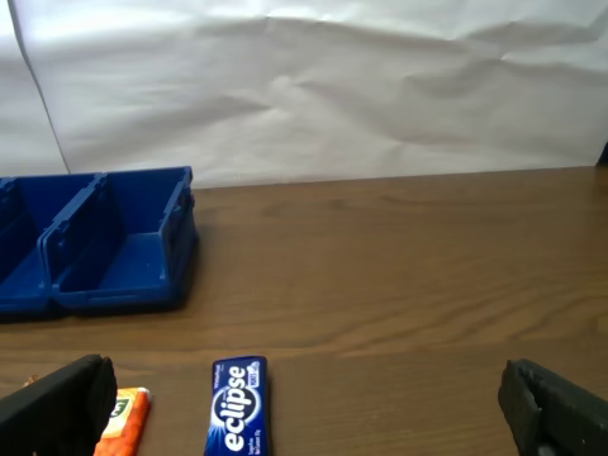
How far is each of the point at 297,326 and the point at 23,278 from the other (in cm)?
29.4

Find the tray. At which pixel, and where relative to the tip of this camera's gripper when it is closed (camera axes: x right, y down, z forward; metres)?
(126,271), offset (-0.186, 0.014, 0.333)

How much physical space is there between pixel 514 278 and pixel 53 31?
23.07 inches

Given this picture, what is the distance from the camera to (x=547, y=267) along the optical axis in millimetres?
416

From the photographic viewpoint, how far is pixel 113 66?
0.519 m

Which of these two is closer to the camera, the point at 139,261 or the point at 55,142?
the point at 139,261

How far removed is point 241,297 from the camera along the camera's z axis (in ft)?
1.290

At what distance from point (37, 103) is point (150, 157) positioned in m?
0.149

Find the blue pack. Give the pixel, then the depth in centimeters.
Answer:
[240,405], 26.0 centimeters

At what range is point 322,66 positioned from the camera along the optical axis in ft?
1.776

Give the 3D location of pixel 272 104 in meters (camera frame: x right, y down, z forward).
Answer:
(-0.041, -0.166, 0.561)

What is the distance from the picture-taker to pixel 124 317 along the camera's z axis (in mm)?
374

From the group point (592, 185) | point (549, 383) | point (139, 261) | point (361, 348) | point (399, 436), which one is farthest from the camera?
point (592, 185)

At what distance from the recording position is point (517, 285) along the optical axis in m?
0.393

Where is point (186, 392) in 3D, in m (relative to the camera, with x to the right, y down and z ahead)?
(-0.085, 0.119, 0.300)

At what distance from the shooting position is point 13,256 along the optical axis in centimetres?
44.2

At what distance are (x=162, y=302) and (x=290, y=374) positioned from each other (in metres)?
0.133

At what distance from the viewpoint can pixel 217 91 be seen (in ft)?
1.791

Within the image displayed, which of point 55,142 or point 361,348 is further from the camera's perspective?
point 55,142
